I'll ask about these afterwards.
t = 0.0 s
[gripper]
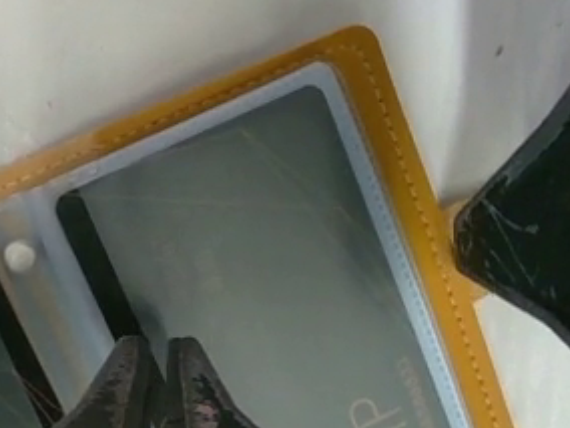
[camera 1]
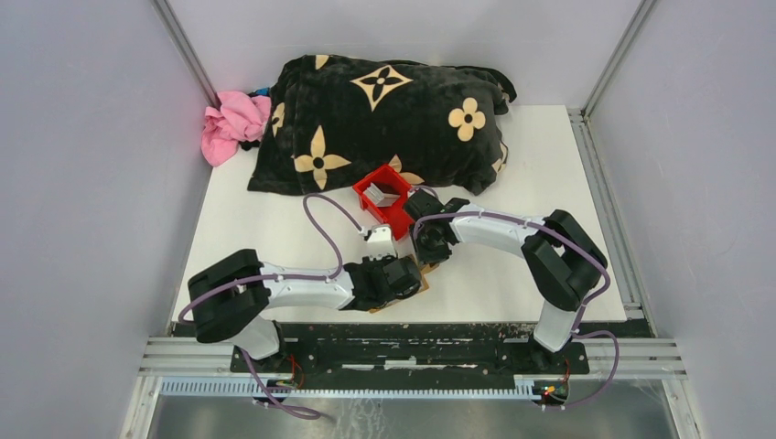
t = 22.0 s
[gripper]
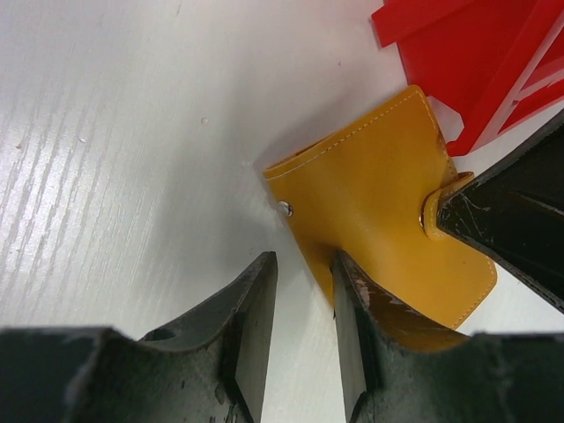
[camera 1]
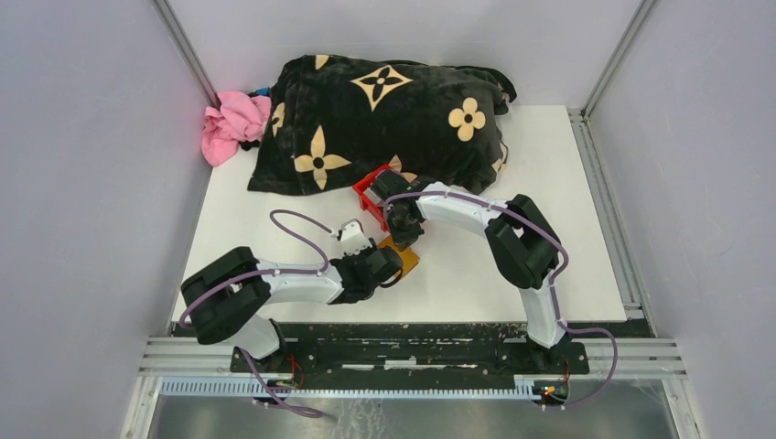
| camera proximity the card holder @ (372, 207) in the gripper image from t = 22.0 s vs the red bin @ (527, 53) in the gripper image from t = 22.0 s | the red bin |
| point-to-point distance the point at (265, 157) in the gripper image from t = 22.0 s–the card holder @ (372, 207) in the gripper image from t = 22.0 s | 5 cm |
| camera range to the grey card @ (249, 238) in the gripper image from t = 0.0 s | 17 cm |
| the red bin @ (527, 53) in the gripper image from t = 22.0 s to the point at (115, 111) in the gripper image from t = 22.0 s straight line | 13 cm |
